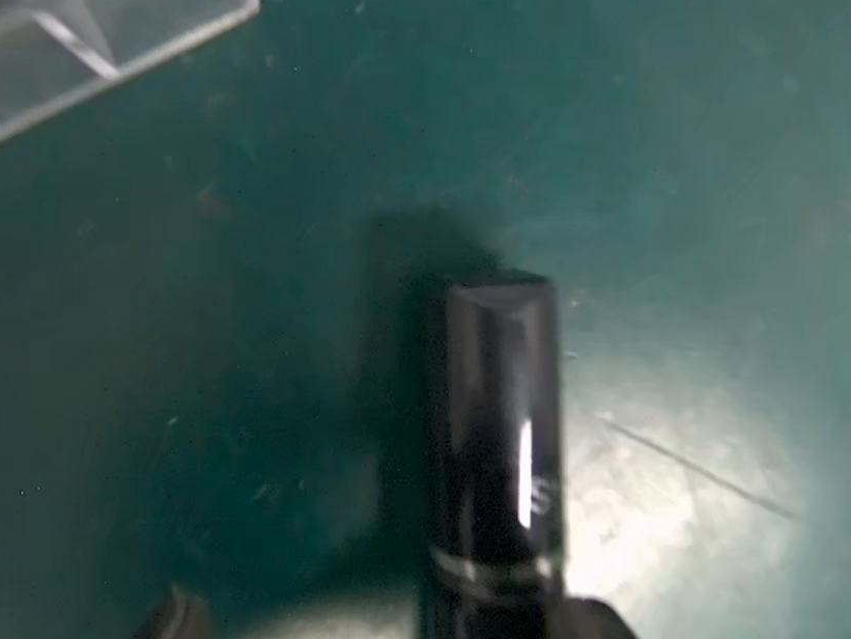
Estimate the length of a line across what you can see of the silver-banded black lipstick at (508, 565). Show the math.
Actual size ~ 1.8 cm
Opposite edges: (431, 565), (561, 565)
Apparent size = 561 - 431 = 130 px
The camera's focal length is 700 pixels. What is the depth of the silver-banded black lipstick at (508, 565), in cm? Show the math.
Depth = focal length * actual size / apparent size = 700 * 1.8 / 130 = 9.7 cm
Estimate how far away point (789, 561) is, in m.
0.121
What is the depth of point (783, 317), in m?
0.119
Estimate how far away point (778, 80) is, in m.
0.116
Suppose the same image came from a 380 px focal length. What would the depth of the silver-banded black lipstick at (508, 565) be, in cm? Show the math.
Depth = focal length * actual size / apparent size = 380 * 1.8 / 130 = 5.3 cm
